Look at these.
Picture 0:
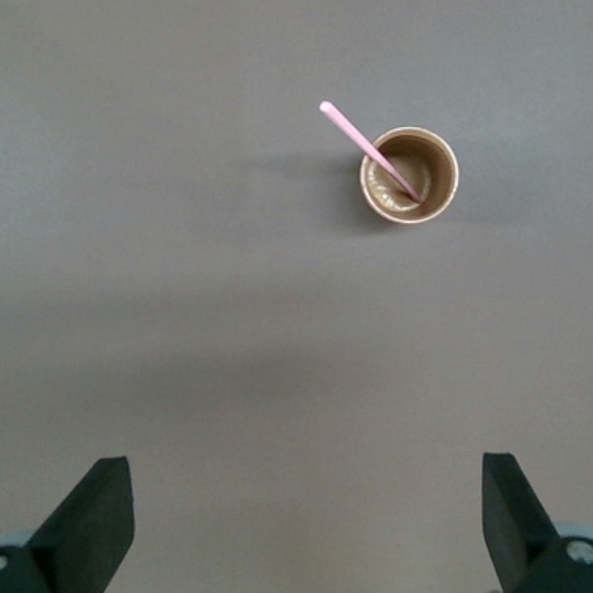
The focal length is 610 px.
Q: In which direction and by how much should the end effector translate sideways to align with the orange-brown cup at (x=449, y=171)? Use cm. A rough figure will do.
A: 10 cm to the right
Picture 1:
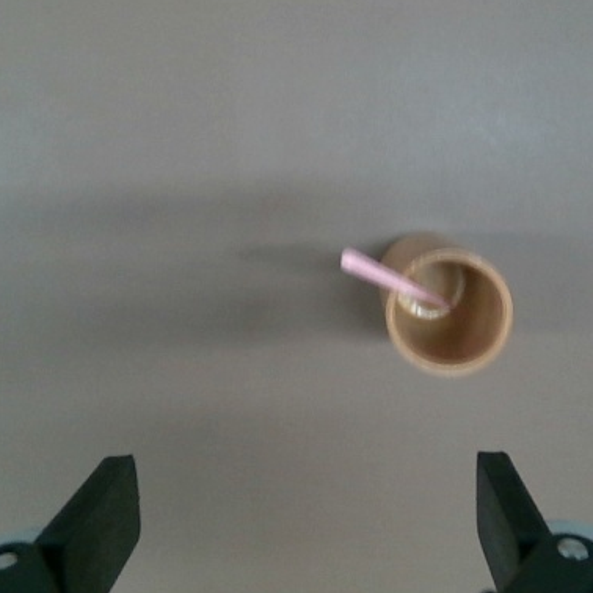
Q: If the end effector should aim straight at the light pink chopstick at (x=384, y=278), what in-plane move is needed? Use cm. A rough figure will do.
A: 3 cm to the right, 2 cm up
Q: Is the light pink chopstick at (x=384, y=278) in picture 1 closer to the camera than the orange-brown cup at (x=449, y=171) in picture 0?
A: yes
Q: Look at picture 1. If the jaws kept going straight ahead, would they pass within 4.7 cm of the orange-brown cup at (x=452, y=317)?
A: no
